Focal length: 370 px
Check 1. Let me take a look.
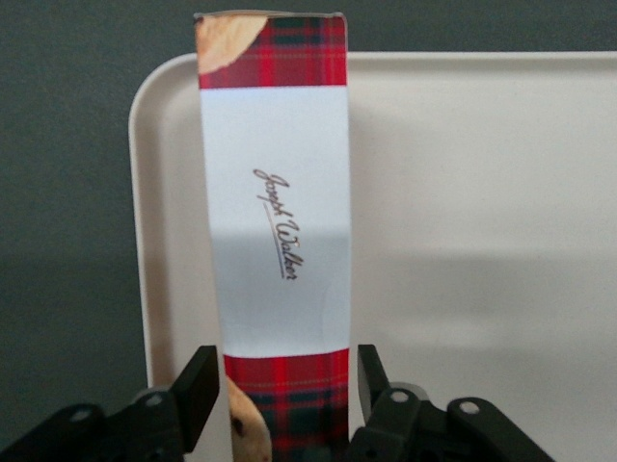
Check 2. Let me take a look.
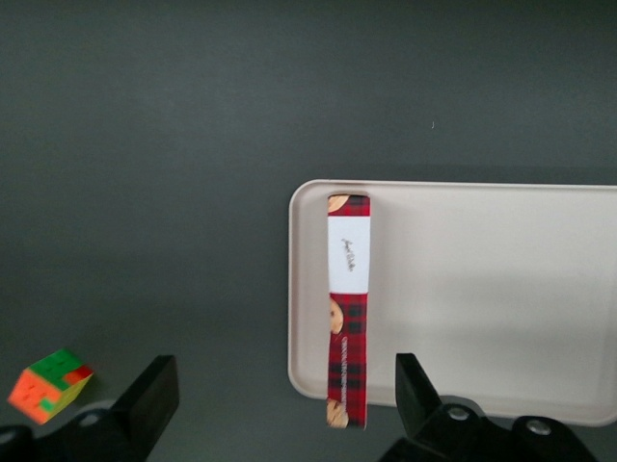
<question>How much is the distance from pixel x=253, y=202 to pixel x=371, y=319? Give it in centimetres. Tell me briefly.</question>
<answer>18.9 centimetres</answer>
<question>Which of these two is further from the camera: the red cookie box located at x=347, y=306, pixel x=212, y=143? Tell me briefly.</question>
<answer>Looks like pixel x=212, y=143.</answer>
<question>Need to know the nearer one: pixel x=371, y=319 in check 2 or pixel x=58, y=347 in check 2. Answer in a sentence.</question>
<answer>That's pixel x=371, y=319 in check 2.</answer>
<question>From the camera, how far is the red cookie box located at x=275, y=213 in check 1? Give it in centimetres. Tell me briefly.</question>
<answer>Close to 10.3 centimetres.</answer>
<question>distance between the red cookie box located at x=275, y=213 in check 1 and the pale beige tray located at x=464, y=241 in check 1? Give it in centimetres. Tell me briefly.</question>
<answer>Just about 12.1 centimetres.</answer>
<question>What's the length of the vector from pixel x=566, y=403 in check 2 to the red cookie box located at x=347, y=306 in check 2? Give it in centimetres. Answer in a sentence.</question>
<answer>It comes to 27.3 centimetres.</answer>
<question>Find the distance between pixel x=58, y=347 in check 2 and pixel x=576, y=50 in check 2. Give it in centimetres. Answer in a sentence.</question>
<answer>They're about 68.9 centimetres apart.</answer>
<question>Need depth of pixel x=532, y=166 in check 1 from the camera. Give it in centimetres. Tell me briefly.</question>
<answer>Maybe 18.3 centimetres.</answer>
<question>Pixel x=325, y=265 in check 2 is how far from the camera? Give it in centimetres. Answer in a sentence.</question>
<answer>I'd estimate 42.3 centimetres.</answer>
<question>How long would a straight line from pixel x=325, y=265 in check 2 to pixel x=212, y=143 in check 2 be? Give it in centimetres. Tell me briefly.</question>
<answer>About 18.8 centimetres, straight-line.</answer>
